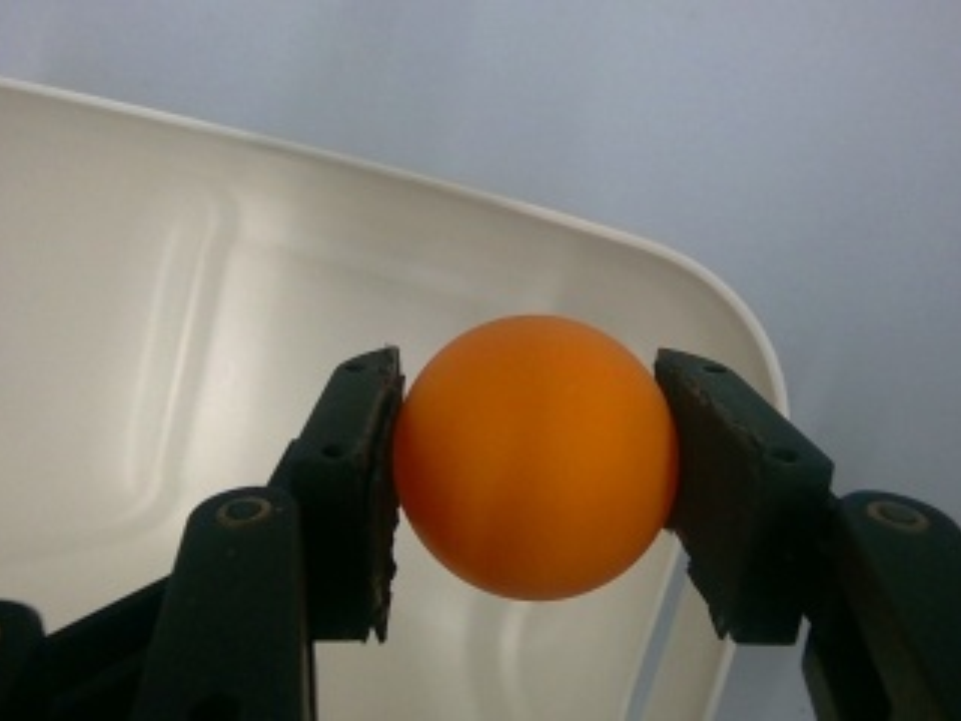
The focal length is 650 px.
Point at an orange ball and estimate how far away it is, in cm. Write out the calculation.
Location: (536, 458)
Edge pixels: (394, 458), (677, 458)
Apparent size = 677 - 394 = 283 px
True size ≈ 3.8 cm
Depth = focal length * true size / apparent size = 650 * 3.8 / 283 = 8.7 cm
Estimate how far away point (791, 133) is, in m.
0.246
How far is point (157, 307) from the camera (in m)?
0.305
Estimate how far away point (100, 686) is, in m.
0.060
